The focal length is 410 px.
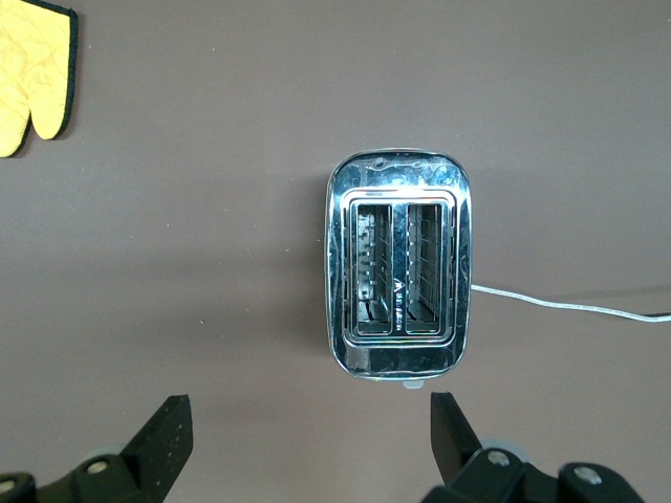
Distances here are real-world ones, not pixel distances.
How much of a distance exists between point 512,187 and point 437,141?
0.129m

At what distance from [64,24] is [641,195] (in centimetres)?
86.4

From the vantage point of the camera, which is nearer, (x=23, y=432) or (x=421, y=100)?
(x=421, y=100)

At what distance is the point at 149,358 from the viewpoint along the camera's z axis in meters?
0.626

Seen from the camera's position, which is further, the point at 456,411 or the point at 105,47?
the point at 105,47

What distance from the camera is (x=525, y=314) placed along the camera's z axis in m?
0.615

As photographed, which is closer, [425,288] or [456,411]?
[456,411]

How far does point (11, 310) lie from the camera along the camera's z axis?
617 millimetres

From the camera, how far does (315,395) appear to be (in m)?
0.631

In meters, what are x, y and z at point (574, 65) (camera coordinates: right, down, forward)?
(0.339, -0.269, 0.576)

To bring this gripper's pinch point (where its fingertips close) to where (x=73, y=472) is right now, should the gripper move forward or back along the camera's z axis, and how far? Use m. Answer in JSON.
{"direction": "back", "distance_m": 0.060}

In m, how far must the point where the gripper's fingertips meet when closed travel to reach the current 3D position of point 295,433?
0.528

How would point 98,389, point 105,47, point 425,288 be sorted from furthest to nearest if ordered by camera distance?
point 98,389
point 105,47
point 425,288

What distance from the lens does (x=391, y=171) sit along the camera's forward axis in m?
0.415

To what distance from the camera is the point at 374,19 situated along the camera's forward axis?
0.571 m

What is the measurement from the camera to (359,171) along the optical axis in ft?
1.367

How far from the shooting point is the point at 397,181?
0.416 m

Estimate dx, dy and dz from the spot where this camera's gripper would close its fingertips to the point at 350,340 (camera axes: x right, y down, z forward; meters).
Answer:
(0.025, 0.034, 0.274)

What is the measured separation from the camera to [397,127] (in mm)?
587

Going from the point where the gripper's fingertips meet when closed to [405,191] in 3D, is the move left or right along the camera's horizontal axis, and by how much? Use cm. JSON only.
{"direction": "right", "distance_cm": 8.0}

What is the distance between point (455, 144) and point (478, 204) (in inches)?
3.75

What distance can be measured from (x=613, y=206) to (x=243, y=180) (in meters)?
0.549

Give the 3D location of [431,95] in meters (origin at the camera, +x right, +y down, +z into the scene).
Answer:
(0.135, -0.227, 0.582)

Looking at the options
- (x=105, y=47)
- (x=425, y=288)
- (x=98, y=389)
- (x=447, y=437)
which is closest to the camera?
(x=447, y=437)

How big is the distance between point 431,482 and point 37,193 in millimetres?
755

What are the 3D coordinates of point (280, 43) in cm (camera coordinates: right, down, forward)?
(-8.2, -30.0, 57.6)

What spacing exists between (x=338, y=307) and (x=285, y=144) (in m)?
0.279
